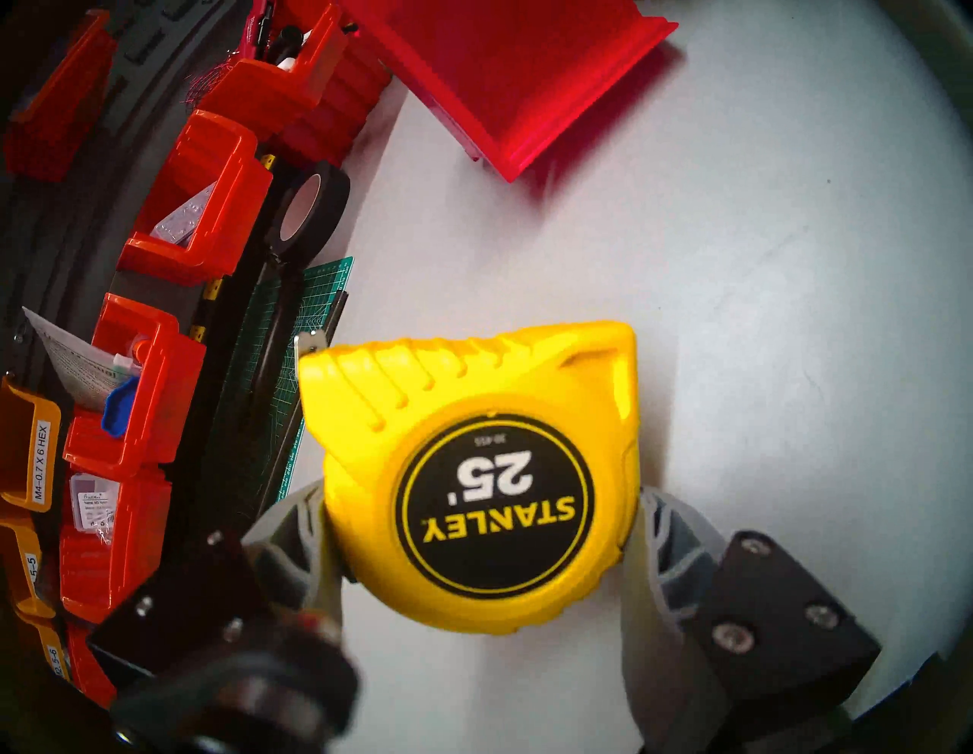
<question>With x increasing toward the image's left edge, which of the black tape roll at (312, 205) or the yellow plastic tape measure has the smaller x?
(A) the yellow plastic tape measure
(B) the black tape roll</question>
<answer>A</answer>
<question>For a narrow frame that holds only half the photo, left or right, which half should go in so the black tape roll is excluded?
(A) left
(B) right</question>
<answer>B</answer>
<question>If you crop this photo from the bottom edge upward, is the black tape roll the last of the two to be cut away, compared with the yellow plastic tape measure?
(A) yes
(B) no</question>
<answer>A</answer>
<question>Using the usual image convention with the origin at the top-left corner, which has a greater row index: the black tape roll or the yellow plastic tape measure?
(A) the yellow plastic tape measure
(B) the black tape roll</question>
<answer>A</answer>
